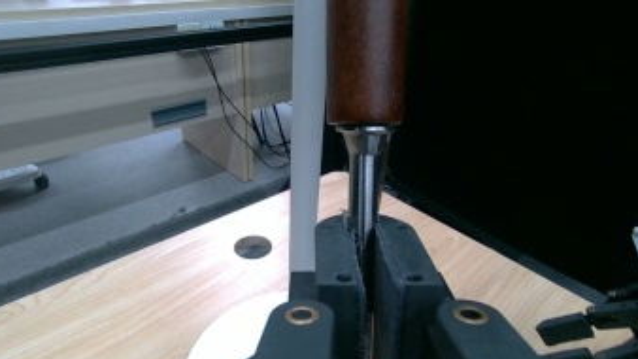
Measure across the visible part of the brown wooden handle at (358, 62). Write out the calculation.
True span ≈ 1.8 cm
Endpoints: (327, 62), (404, 62)
Span in pixels = 404 - 327 = 77 px
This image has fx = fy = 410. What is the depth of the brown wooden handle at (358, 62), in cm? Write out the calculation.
Distance = focal length * true span / span in pixels = 410 * 1.8 / 77 = 9.6 cm
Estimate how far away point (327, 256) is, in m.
0.09
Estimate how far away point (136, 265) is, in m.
0.50
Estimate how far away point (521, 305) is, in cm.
47.9
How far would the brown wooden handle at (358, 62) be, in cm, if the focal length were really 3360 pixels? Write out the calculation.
Distance = focal length * true span / span in pixels = 3360 * 1.8 / 77 = 78.5 cm
